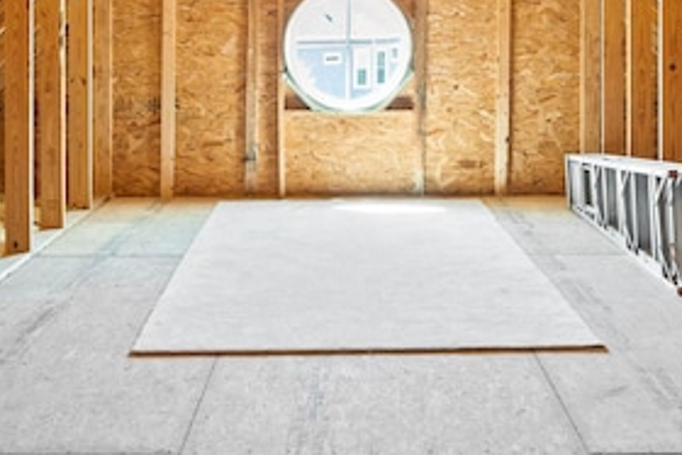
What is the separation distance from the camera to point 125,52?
27.7ft

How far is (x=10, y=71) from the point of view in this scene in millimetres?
5557

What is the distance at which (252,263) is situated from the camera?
17.9 ft

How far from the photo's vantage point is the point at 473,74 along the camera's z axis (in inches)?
333

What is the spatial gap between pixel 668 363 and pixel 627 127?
10.9ft

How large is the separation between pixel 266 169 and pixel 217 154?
0.41 m

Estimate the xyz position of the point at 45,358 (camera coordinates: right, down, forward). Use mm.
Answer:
(-1010, 446, 3725)

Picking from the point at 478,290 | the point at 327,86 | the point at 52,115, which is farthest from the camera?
the point at 327,86

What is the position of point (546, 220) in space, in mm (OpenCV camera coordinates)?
(1353, -51, 7023)

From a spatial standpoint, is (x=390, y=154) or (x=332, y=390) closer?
(x=332, y=390)

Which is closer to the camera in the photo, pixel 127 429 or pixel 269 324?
pixel 127 429

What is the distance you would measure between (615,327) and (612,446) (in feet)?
4.42

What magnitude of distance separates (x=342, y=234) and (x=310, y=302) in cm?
195

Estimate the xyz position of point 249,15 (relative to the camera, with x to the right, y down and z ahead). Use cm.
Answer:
(-72, -167, 838)

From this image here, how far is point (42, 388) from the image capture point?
338 centimetres

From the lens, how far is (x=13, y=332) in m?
4.11

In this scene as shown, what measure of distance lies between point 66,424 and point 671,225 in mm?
2959

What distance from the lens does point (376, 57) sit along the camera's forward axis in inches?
516

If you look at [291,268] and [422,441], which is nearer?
[422,441]

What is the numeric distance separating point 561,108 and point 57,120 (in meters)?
4.05

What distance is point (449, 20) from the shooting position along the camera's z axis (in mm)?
8400

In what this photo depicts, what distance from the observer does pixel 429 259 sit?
556 centimetres

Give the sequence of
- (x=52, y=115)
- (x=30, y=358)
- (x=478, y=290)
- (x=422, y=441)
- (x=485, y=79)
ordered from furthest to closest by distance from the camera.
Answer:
(x=485, y=79)
(x=52, y=115)
(x=478, y=290)
(x=30, y=358)
(x=422, y=441)
